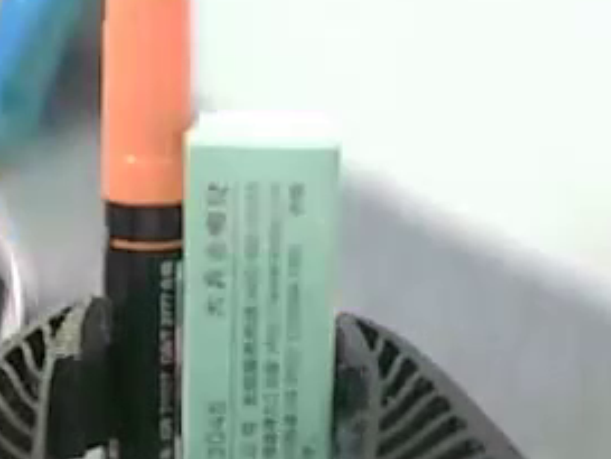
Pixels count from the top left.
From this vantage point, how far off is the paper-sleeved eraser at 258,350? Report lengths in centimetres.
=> 11.9 cm
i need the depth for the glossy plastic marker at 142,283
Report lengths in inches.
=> 4.9 in
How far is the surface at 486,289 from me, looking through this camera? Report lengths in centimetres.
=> 52.7 cm
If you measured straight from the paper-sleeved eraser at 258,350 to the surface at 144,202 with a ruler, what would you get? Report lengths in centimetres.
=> 2.2 cm
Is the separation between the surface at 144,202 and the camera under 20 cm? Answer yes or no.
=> yes
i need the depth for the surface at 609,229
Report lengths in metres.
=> 0.554 m
